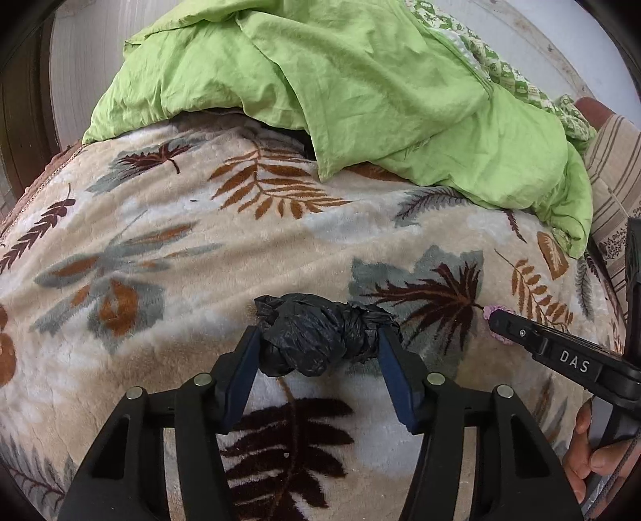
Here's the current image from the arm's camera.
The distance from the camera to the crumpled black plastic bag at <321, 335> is 4.4 inches.
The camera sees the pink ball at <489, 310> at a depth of 6.9 inches.
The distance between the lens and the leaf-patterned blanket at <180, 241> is 6.6 inches.
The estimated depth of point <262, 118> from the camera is 8.9 inches.
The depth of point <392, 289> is 6.9 inches.
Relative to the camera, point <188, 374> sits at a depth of 4.2 inches.
